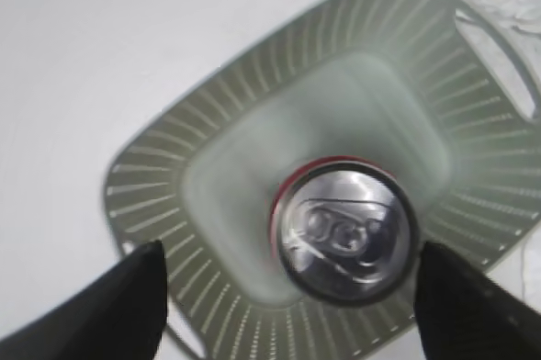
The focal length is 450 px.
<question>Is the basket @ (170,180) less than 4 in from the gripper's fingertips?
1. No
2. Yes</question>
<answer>1</answer>
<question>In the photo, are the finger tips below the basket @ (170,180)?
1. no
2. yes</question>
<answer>2</answer>
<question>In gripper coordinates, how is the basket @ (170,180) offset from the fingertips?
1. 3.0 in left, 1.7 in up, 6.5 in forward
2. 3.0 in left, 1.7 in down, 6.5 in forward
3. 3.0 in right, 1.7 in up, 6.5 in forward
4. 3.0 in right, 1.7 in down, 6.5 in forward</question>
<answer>2</answer>
